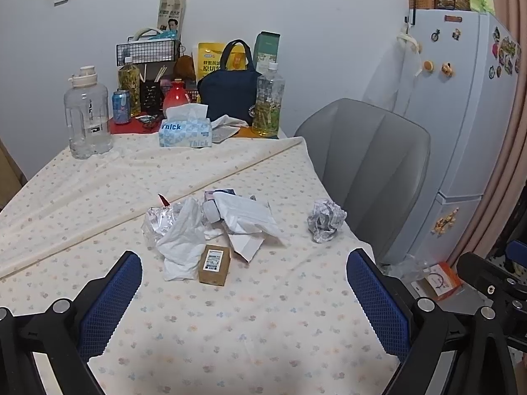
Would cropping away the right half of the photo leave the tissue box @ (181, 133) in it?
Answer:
yes
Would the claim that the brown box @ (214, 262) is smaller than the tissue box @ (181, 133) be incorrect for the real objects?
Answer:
no
